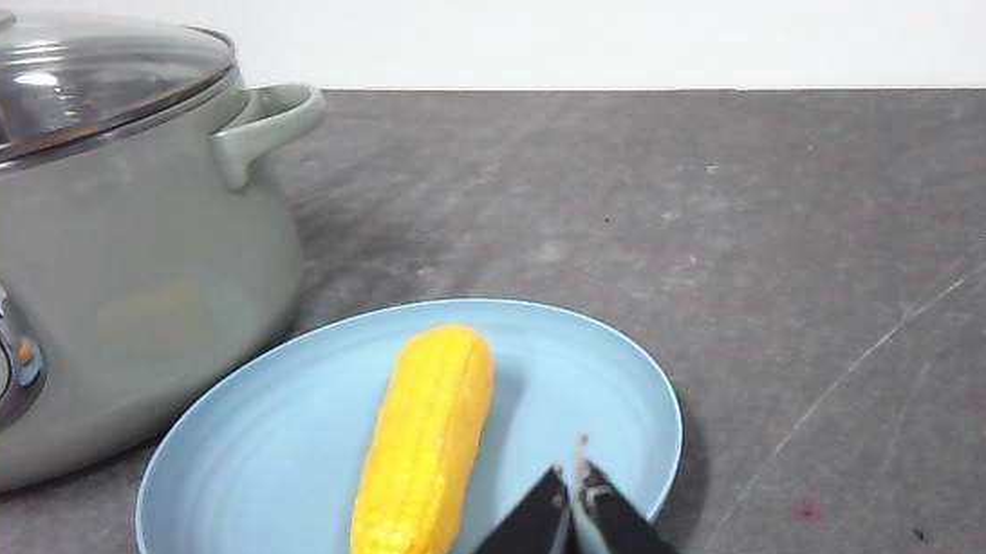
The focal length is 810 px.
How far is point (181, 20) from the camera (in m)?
0.831
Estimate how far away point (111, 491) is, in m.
0.330
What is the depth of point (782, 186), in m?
0.542
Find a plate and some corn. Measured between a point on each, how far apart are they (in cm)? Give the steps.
Plate: pixel (248, 488), depth ≈ 31.7 cm
Corn: pixel (428, 424), depth ≈ 29.1 cm
Gap in the image plane ≈ 7.9 cm
Depth gap = 31.7 − 29.1 = 2.6 cm
Distance = √(gap in the image plane² + depth gap²) = √(7.9² + 2.6²) = 8.3 cm
